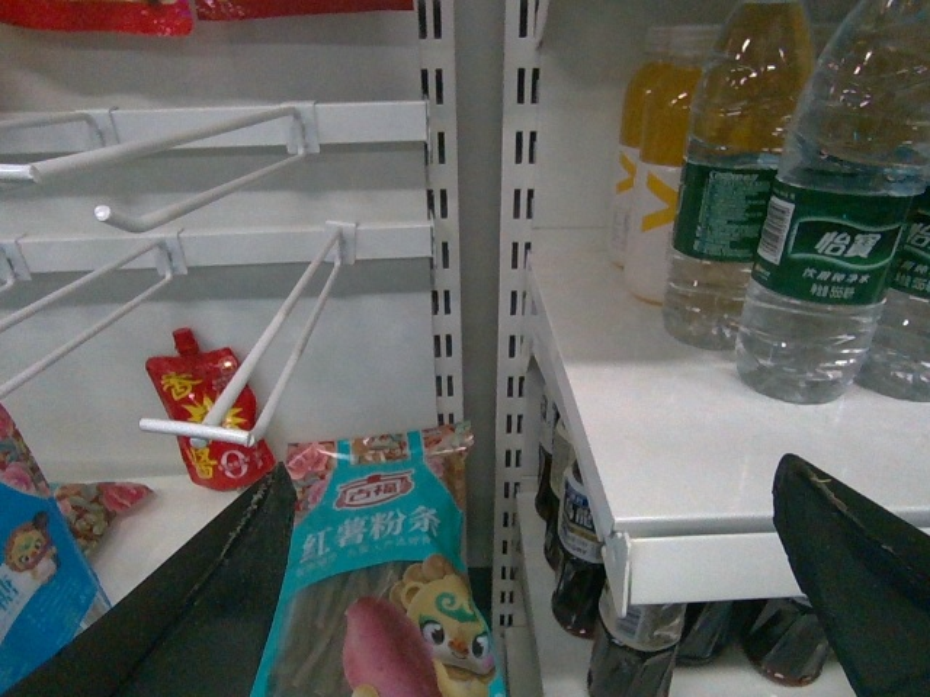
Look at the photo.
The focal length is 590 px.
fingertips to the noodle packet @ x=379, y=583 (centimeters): 40.0
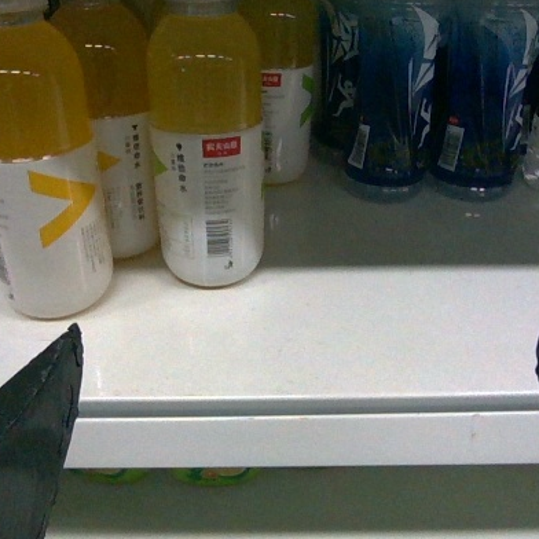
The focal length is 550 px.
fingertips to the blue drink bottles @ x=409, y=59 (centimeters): 34.7
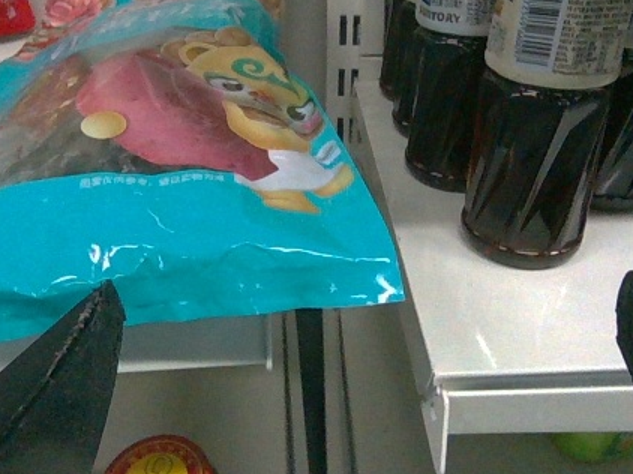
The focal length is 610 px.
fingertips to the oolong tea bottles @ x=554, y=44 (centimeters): 20.1
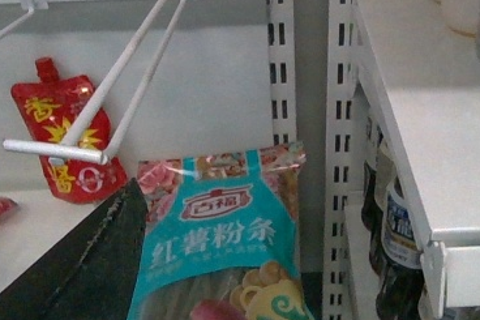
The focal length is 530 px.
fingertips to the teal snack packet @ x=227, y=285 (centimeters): 40.0
